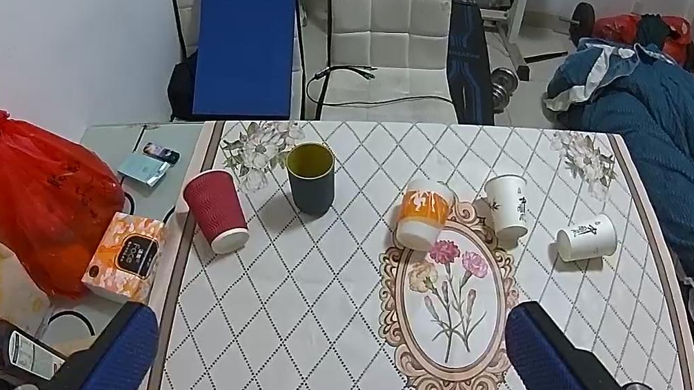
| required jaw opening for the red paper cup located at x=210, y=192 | 71 mm. |
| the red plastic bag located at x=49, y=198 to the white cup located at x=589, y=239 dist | 817 mm. |
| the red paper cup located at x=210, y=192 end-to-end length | 125 mm. |
